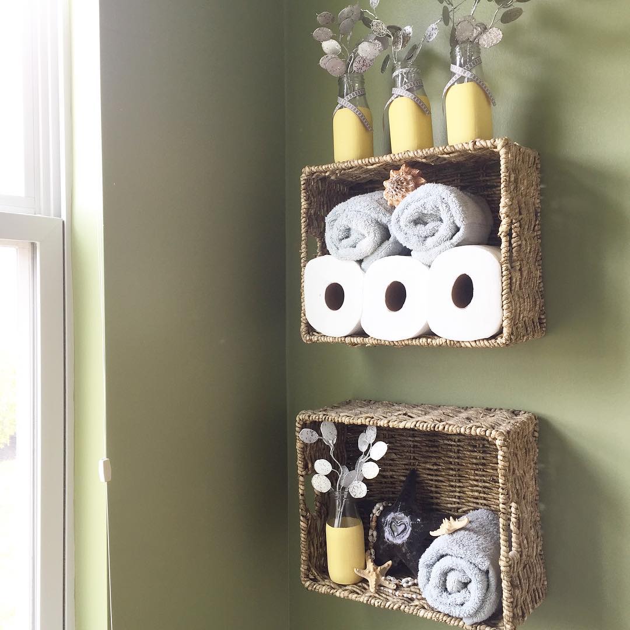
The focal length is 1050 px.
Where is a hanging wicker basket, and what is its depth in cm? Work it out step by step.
Pixel: (463, 172)
Edge pixels: (302, 191), (538, 244)
Apparent span = sqrt((538 - 302)^2 + (244 - 191)^2) = 242 px
Physical span ≈ 31.9 cm
Depth = focal length * physical span / apparent span = 1050 * 31.9 / 242 = 138.4 cm
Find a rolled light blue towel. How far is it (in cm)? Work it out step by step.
Pixel: (464, 570)
Edge pixels: (451, 615), (482, 510)
Apparent span = sqrt((482 - 451)^2 + (615 - 510)^2) = 109 px
Physical span ≈ 14.0 cm
Depth = focal length * physical span / apparent span = 1050 * 14.0 / 109 = 134.9 cm
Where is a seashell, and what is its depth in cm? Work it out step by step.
Pixel: (402, 184)
Edge pixels: (387, 204), (415, 168)
Apparent span = sqrt((415 - 387)^2 + (204 - 168)^2) = 46 px
Physical span ≈ 6.0 cm
Depth = focal length * physical span / apparent span = 1050 * 6.0 / 46 = 137.0 cm
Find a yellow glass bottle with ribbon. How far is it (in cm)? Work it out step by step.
Pixel: (467, 97)
Edge pixels: (466, 42), (469, 140)
Apparent span = sqrt((469 - 466)^2 + (140 - 42)^2) = 98 px
Physical span ≈ 12.5 cm
Depth = focal length * physical span / apparent span = 1050 * 12.5 / 98 = 133.9 cm
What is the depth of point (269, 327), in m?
1.630
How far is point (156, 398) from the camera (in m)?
1.424
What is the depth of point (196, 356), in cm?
148.8
